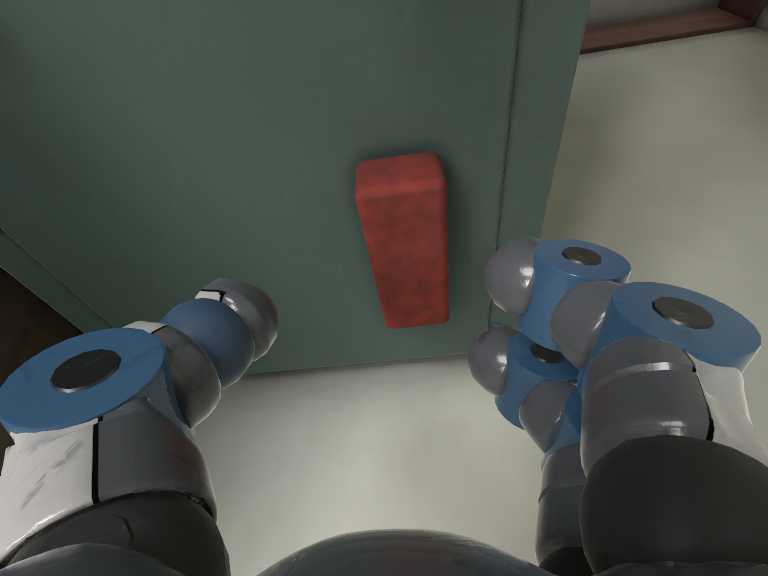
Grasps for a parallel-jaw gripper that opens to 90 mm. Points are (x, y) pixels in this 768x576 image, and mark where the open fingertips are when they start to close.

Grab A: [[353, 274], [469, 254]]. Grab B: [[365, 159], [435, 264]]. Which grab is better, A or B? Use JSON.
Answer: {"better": "A", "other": "finger_hits_object"}

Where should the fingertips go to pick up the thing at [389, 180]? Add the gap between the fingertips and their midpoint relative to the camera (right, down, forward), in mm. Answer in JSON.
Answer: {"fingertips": [[349, 248], [467, 234]], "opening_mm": 57, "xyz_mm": [11, -22, 185]}

